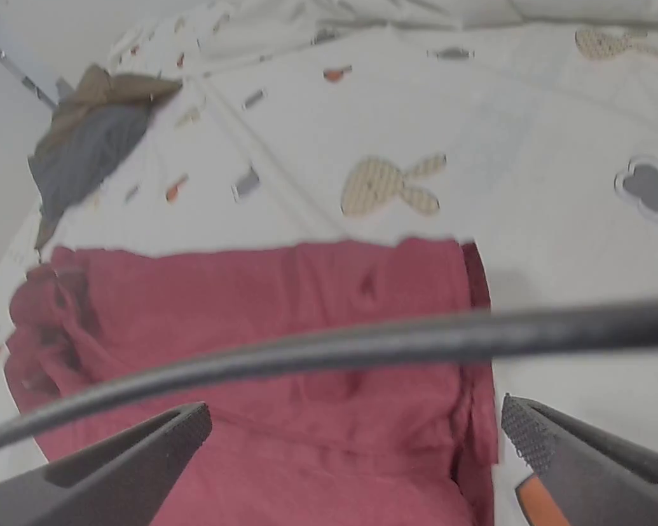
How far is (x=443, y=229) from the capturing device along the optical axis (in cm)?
20.5

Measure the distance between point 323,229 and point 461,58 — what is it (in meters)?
0.230

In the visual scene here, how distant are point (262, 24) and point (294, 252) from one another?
0.523 meters

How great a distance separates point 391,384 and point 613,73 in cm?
30.5

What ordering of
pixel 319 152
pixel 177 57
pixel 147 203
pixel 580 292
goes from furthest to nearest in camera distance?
pixel 177 57 > pixel 147 203 > pixel 319 152 > pixel 580 292

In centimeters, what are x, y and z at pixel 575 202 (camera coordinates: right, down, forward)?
(15.1, -3.6, 16.9)

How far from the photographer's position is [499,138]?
0.715 feet

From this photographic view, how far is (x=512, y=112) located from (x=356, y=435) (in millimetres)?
253

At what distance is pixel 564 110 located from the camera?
7.90 inches

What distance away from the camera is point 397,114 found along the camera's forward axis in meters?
0.282

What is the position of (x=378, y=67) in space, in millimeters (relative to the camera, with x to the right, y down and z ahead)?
(53, -222, 338)

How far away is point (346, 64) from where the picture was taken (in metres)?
0.374

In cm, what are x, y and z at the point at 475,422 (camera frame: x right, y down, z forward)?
(6.6, 7.4, 13.5)

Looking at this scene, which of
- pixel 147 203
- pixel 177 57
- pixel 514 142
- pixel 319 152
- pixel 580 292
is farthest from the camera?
pixel 177 57

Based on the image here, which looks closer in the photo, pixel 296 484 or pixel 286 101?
pixel 296 484

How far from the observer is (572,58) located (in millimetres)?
220

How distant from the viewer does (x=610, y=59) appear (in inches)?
7.86

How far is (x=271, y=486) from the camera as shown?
155 mm

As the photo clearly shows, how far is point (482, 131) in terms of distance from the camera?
0.228 meters

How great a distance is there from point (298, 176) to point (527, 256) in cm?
20.8

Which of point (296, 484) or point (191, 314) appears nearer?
point (296, 484)

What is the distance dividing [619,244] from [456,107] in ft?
0.573

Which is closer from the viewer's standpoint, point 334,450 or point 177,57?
point 334,450
